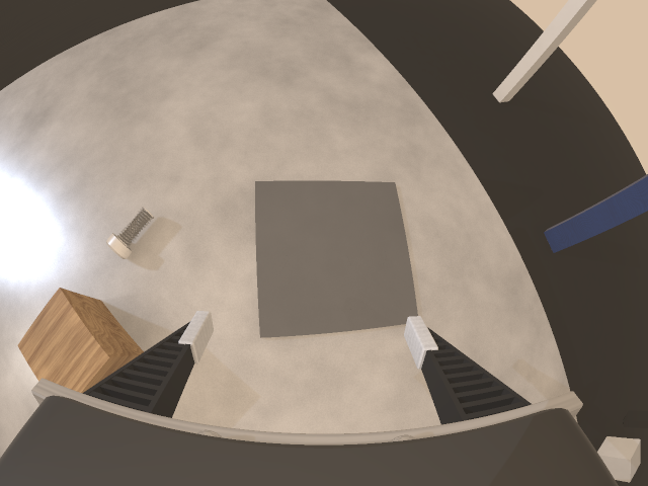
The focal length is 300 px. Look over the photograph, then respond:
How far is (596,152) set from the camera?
1688 mm

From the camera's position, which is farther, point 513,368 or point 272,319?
point 513,368

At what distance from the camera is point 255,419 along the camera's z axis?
0.514 ft

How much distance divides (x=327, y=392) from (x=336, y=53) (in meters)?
0.306

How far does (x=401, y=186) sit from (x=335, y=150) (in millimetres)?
59

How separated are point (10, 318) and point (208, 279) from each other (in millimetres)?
177

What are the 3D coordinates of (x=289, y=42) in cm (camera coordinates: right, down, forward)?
(-3.4, -21.0, 26.2)

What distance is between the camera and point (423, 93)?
1331mm

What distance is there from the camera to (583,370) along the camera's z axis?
1038mm

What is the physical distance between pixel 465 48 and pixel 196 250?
2272 millimetres

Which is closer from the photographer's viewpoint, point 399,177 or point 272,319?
point 272,319

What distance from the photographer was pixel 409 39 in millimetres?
1499

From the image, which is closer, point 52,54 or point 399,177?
point 399,177

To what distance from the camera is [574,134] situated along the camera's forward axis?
1.651 m

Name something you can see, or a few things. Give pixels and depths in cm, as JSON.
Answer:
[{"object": "block", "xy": [76, 341], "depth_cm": 10.7}, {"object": "bolt", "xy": [129, 235], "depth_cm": 16.4}, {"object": "tile", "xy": [330, 257], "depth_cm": 19.4}]

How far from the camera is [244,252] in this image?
0.616ft

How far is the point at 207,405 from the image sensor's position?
0.153m

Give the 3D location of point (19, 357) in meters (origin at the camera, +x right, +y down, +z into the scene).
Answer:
(-0.226, 0.087, 0.127)
